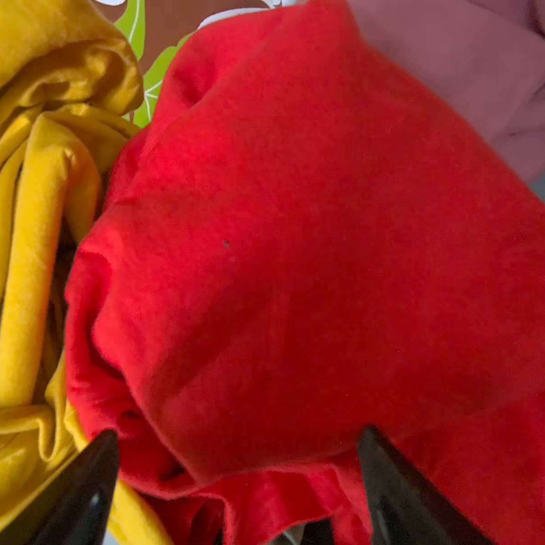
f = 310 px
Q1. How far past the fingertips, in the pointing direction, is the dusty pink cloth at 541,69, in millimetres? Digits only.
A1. 88

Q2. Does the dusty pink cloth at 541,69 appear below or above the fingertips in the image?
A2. above

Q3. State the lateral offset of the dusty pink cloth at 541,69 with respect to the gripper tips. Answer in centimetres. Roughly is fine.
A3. right 13

